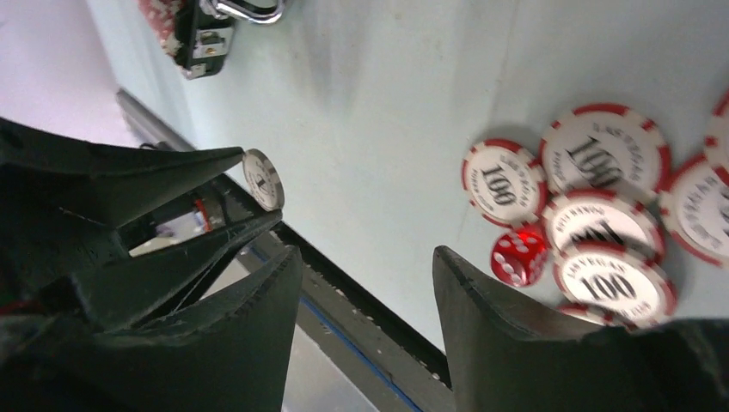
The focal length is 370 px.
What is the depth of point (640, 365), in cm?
3.9
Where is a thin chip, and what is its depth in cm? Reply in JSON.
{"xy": [502, 172], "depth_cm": 15.1}
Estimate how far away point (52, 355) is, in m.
0.037
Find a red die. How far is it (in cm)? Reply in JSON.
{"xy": [520, 253], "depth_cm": 15.0}
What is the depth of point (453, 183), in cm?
17.9
